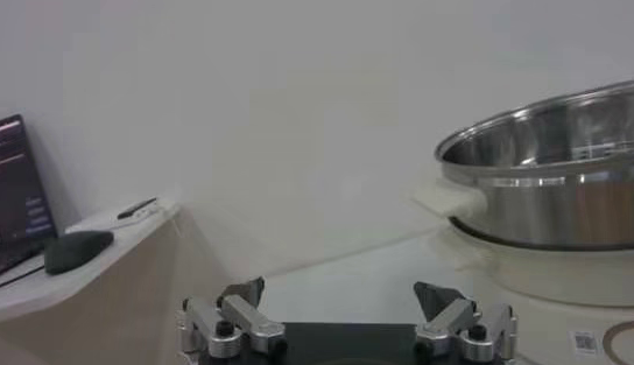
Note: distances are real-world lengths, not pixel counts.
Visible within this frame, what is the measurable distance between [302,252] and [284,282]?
7.2cm

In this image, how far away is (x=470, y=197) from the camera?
0.348 meters

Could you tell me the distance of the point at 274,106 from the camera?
716mm

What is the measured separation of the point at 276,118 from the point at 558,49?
0.507 m

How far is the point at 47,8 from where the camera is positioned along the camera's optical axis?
27.95 inches

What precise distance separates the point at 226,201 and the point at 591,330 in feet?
2.018

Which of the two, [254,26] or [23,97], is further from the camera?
[23,97]

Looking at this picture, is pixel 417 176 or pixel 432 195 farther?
pixel 417 176

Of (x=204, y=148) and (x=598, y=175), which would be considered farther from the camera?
(x=204, y=148)

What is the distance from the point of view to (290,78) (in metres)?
0.703

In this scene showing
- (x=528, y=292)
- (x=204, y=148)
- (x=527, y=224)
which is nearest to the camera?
(x=527, y=224)

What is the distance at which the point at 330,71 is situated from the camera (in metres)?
0.695

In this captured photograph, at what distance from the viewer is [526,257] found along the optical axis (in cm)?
33.0

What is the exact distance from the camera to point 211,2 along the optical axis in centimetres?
68.5

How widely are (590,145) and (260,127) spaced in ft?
1.707

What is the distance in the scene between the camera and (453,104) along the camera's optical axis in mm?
690

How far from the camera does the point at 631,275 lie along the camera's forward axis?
0.288 meters

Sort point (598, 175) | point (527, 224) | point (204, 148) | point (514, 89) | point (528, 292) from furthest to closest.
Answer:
point (204, 148)
point (514, 89)
point (528, 292)
point (527, 224)
point (598, 175)

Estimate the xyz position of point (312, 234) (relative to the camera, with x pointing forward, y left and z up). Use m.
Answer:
(0.765, 0.008, -0.105)

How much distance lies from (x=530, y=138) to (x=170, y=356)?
83.6 centimetres

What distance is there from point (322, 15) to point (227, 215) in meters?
0.413

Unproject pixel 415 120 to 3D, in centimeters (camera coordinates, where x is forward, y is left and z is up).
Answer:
(70.2, -18.1, 11.3)

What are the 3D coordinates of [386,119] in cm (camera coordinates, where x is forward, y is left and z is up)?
(70.6, -12.8, 11.5)
